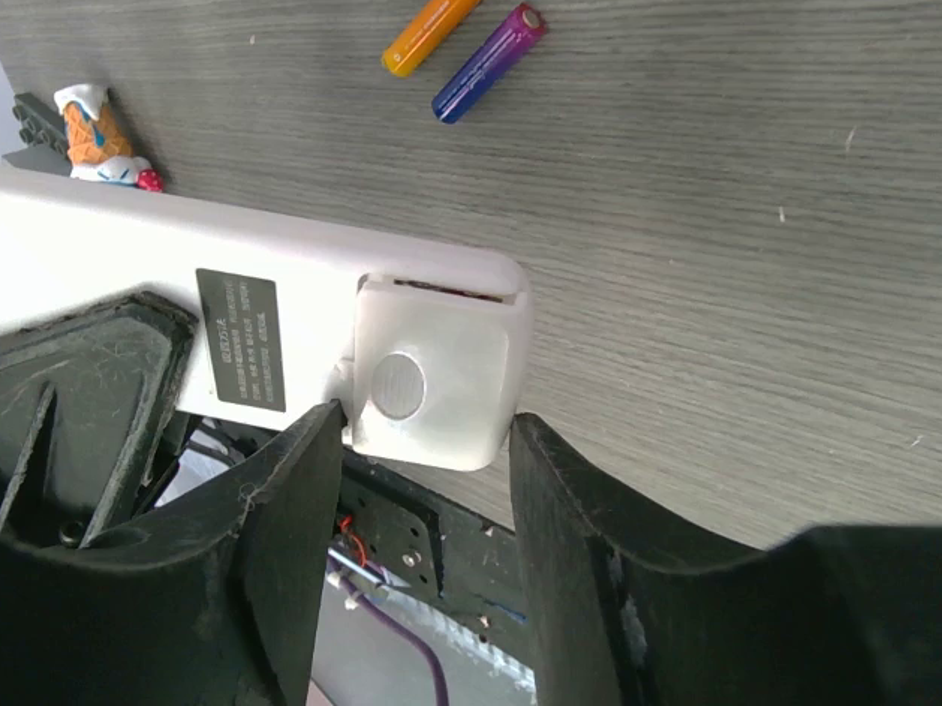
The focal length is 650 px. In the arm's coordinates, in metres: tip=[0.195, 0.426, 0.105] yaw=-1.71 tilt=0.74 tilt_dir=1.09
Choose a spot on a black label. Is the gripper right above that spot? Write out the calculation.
Black label: pixel (240, 297)
Where the gripper would land: (423, 421)
Gap right in the picture ≈ -0.031 m
Gap up in the picture ≈ 0.032 m
Picture right, in the arm's axes = (cos(yaw), sin(yaw)) = (cos(-1.71), sin(-1.71)) = (-0.139, -0.990)
Picture up, in the arm's axes = (-sin(yaw), cos(yaw)) = (0.990, -0.139)
Move = gap right × picture right + gap up × picture up = -0.031 × (-0.139, -0.990) + 0.032 × (0.990, -0.139) = (0.036, 0.026) m
Target = tip + move = (0.195, 0.426) + (0.036, 0.026) = (0.231, 0.452) m
Length of the move = √(0.036² + 0.026²) = 0.044 m
Lined up (within 0.02 m)? 0.044 ≥ 0.02, so no
